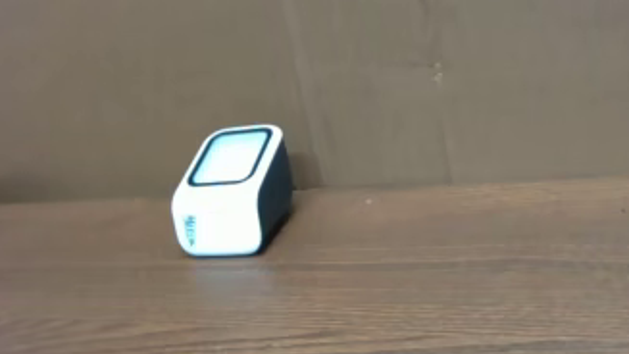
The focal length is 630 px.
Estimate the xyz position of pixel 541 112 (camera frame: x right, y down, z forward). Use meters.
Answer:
(0.215, -0.061, 0.576)

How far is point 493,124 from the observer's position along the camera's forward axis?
0.600 metres

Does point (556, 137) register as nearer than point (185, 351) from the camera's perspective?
No

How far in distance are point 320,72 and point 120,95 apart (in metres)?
0.269

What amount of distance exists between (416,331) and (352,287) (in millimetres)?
86

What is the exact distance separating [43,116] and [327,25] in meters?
0.433

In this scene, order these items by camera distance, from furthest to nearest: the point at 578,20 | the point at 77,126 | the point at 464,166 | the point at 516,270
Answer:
the point at 77,126 > the point at 464,166 > the point at 578,20 > the point at 516,270

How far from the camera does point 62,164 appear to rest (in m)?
0.877

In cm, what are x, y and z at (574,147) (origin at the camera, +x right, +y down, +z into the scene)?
(24.7, -2.9, 57.5)

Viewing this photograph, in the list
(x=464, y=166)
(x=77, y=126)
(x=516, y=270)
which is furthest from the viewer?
(x=77, y=126)

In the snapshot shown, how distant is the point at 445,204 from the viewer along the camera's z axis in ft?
1.950

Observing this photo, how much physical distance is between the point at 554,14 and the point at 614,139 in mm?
128

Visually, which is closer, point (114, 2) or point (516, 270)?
point (516, 270)

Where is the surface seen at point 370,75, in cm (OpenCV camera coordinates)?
(5.8, -10.1, 63.3)

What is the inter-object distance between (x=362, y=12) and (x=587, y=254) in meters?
0.310

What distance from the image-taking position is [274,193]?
608 mm

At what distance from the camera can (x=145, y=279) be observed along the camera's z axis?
58.8 cm

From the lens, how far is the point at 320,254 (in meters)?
0.555

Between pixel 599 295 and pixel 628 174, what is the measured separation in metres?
0.206

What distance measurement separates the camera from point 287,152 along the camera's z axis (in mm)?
642

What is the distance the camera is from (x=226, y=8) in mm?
670

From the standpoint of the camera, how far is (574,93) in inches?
21.90
